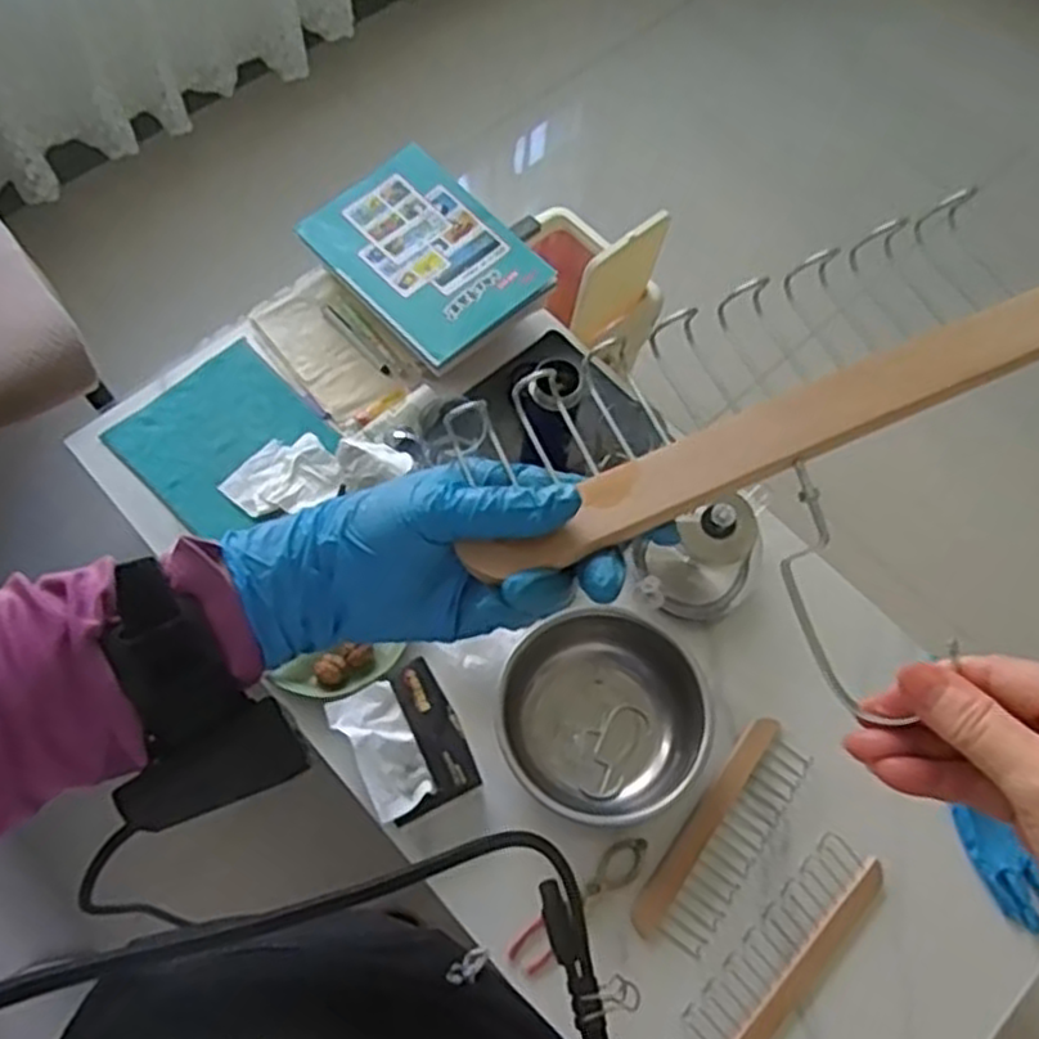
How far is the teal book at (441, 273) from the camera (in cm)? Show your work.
Edge pixels: (350, 187), (496, 330)
Physical size ≈ 27.6 cm
Size in the image = √((496 − 350)² + (330 − 187)²) = 204 px
Focal length ≈ 890 px
Distance from the camera = focal length × physical size ÷ size in the image = 890 × 27.6 ÷ 204 = 120.4 cm
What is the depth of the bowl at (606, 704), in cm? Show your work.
Edge pixels: (608, 608), (608, 828)
Physical size ≈ 23.9 cm
Size in the image = 828 − 608 = 220 px
Distance from the camera = focal length × physical size ÷ size in the image = 890 × 23.9 ÷ 220 = 96.7 cm
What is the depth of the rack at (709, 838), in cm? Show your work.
Edge pixels: (779, 723), (643, 939)
Physical size ≈ 27.4 cm
Size in the image = √((779 − 643)² + (939 − 723)²) = 255 px
Distance from the camera = focal length × physical size ÷ size in the image = 890 × 27.4 ÷ 255 = 95.6 cm
